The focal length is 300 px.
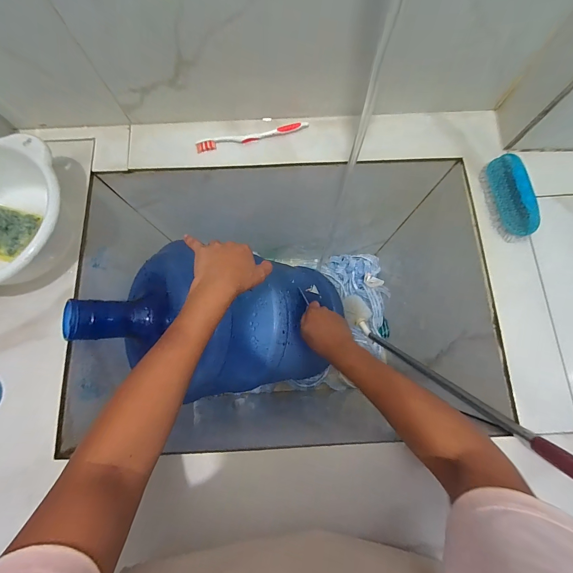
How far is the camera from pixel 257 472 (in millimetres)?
365

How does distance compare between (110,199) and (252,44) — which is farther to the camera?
(110,199)

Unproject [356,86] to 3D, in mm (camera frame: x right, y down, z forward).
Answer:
(103, -292, 433)

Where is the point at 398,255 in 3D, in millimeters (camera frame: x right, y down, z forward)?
(303, -85, 802)

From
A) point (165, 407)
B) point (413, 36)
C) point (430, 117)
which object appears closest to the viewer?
point (165, 407)

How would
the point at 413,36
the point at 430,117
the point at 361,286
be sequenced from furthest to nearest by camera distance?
the point at 361,286 > the point at 430,117 > the point at 413,36

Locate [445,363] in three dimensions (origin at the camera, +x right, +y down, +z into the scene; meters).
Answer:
(0.286, 0.138, 0.531)

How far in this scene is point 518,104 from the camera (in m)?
0.452

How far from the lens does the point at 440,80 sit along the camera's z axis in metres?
0.441

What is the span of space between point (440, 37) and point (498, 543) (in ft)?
1.699

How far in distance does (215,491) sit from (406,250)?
680mm

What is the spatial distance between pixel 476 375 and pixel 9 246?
0.699 meters

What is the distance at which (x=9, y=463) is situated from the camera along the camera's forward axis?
39.8 centimetres

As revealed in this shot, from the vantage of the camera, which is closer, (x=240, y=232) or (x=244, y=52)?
(x=244, y=52)

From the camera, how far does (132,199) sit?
1.776 ft

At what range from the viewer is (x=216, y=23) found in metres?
0.362

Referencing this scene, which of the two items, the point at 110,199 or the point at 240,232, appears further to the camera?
the point at 240,232

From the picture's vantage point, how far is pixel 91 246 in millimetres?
463

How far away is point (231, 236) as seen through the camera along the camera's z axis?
28.30 inches

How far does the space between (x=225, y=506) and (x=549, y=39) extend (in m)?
0.713

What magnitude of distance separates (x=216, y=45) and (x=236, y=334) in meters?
0.383

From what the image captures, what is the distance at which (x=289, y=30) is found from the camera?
1.244 ft

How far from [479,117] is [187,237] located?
501mm
